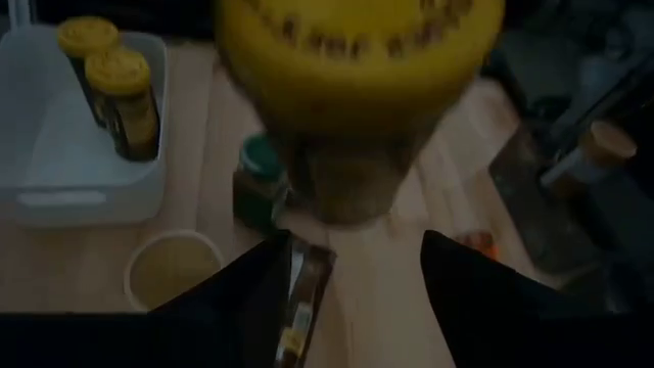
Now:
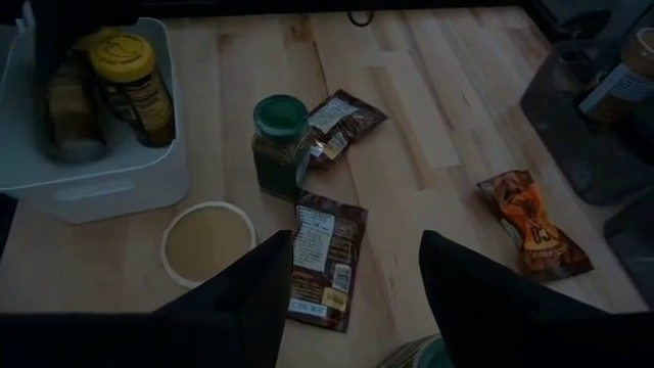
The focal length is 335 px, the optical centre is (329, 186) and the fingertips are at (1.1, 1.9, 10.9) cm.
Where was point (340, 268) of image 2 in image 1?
[302, 309]
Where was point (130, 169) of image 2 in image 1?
[106, 183]
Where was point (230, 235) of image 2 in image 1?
[198, 267]
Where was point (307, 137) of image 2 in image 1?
[285, 178]
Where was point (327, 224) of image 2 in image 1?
[295, 262]
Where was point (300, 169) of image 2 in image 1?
[277, 206]
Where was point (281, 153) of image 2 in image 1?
[260, 188]
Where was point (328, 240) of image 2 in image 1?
[295, 278]
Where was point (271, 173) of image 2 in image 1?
[247, 204]
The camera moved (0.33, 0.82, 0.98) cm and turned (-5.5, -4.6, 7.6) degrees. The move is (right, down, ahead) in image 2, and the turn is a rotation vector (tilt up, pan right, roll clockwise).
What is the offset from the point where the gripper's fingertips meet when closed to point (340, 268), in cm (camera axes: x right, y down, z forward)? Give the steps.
Same point in image 1: (302, 309)
Lens distortion: small
With the camera's turn undone = (302, 309) rotated by (5.5, 4.6, -7.6) degrees = (343, 274)
Shift in y = 274 − 268 = 6 px, too small to triangulate
Depth by eye ≈ 30.9 cm
Right of the camera = (x − centre x) × depth / focal length = (340 − 329) × 30.9 / 335 = 1.0 cm
Down from the camera = (y − centre y) × depth / focal length = (268 − 186) × 30.9 / 335 = 7.6 cm
From the fingertips = (right, down, depth) − fingertips = (1.0, 7.6, 30.9) − (1.1, 1.9, 10.9) = (-0.1, 5.7, 20.0) cm
Between the fingers? no
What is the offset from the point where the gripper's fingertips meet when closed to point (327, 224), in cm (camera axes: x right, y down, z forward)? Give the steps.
Same point in image 1: (295, 262)
Lens distortion: small
With the camera's turn undone = (295, 262) rotated by (5.5, 4.6, -7.6) degrees = (330, 231)
Shift in y = 231 − 224 = 7 px, too small to triangulate
Depth by eye ≈ 32.7 cm
Right of the camera = (x − centre x) × depth / focal length = (327 − 329) × 32.7 / 335 = -0.2 cm
Down from the camera = (y − centre y) × depth / focal length = (224 − 186) × 32.7 / 335 = 3.7 cm
From the fingertips = (right, down, depth) − fingertips = (-0.2, 3.7, 32.7) − (1.1, 1.9, 10.9) = (-1.3, 1.8, 21.8) cm
Between the fingers? no
